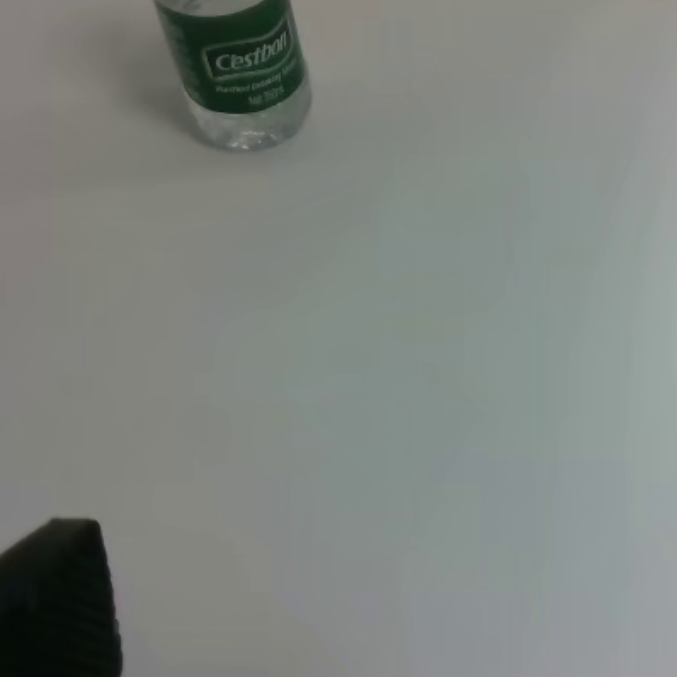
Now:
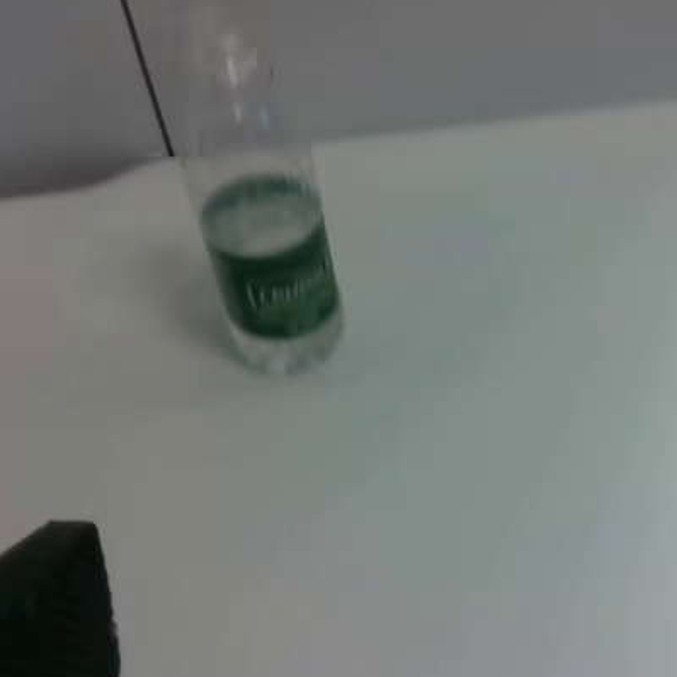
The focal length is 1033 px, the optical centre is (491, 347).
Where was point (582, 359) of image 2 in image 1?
[569, 143]
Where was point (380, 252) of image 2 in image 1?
[351, 23]
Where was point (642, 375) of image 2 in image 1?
[632, 161]
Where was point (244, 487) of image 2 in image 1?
[207, 271]
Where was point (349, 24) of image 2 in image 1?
out of view
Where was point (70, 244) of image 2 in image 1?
[11, 7]
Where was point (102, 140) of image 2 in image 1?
out of view
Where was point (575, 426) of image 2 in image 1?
[560, 213]
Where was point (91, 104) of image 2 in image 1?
out of view
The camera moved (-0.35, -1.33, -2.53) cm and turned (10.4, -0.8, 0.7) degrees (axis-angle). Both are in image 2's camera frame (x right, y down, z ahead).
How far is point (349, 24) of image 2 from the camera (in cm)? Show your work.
Match in image 1: out of view, so can't triangulate
Depth ≈ 67.6 cm
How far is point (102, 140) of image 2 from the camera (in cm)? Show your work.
Match in image 1: out of view, so can't triangulate
Depth ≈ 70.3 cm
